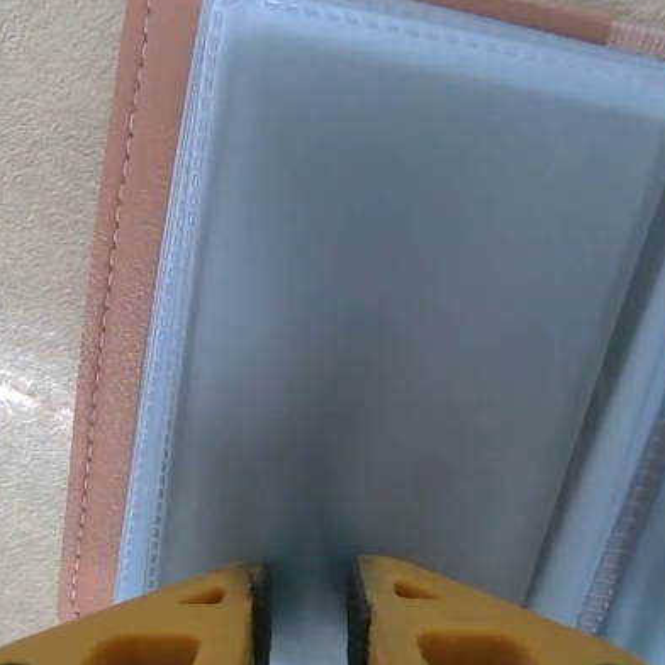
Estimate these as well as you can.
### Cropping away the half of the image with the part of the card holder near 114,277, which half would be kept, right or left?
right

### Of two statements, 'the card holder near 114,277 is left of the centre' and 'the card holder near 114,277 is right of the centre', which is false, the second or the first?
the second

